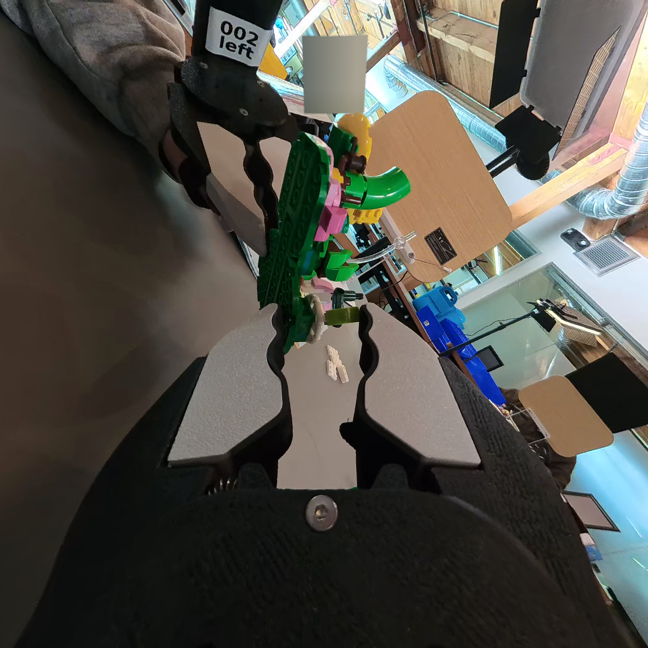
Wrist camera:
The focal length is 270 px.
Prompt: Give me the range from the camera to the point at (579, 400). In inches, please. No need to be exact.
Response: Roughly 50 in

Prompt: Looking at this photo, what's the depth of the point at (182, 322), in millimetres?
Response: Roughly 190 mm

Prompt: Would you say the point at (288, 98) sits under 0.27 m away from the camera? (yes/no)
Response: No

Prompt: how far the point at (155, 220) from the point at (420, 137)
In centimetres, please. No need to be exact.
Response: Roughly 55 cm

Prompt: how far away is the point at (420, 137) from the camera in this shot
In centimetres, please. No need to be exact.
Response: Roughly 55 cm

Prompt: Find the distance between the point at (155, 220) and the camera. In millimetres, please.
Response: Roughly 221 mm

